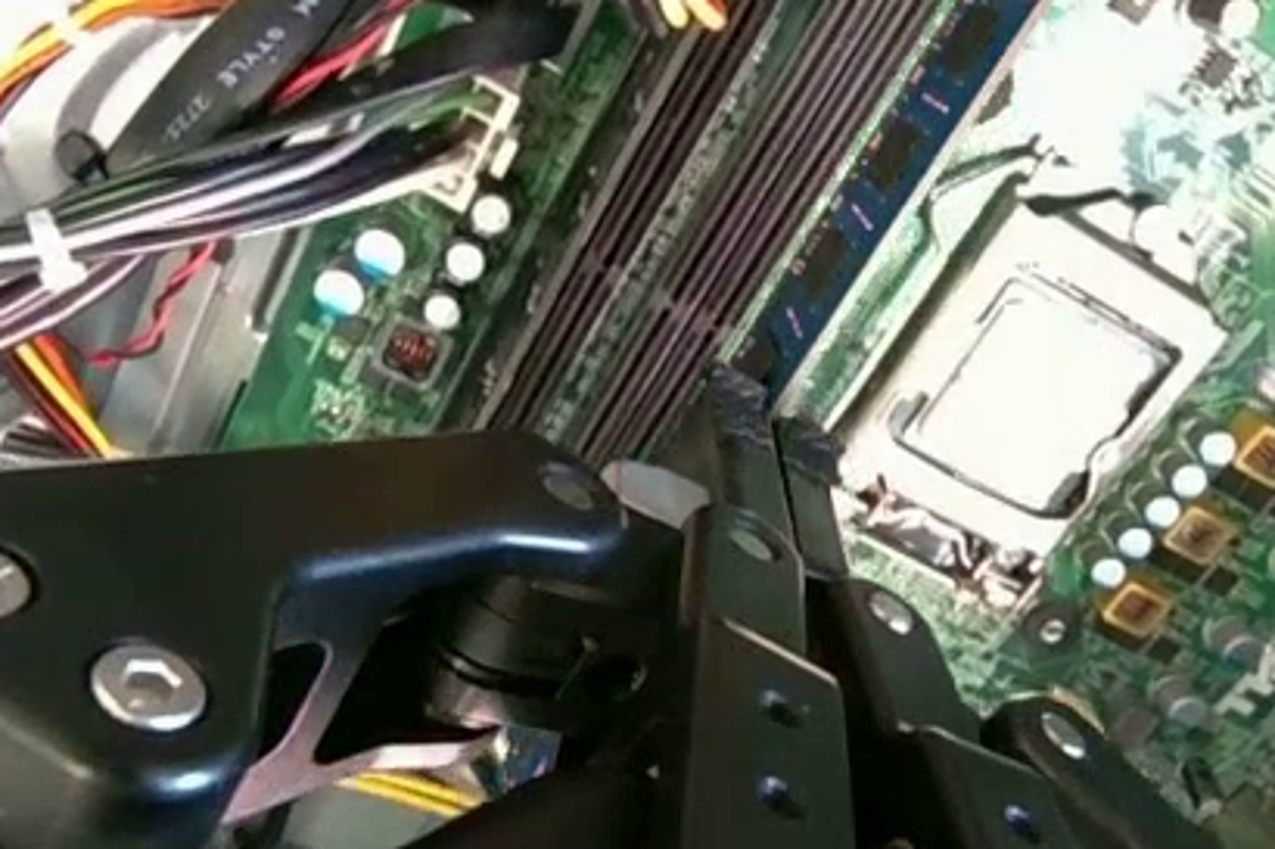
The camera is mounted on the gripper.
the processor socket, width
About 5.9 centimetres.
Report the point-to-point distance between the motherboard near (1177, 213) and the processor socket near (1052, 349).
Around 2.9 centimetres, point to point.
